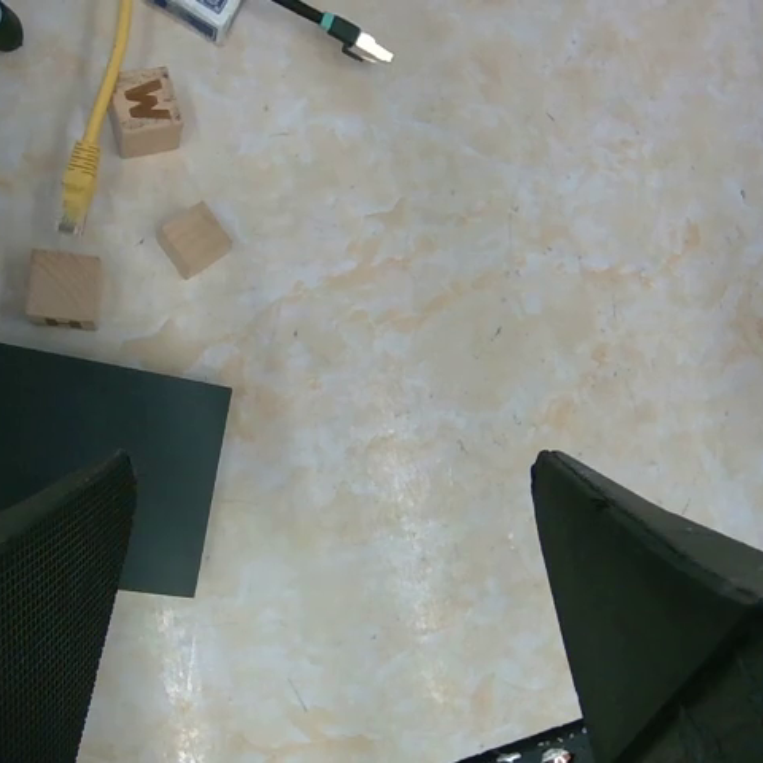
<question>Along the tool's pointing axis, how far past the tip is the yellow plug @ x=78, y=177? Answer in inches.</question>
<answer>7.5</answer>
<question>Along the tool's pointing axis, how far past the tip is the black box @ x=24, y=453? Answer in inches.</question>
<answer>3.4</answer>
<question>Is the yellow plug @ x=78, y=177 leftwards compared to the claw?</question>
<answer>yes</answer>
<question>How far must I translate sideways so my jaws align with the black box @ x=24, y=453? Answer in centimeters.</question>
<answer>left: 13.6</answer>
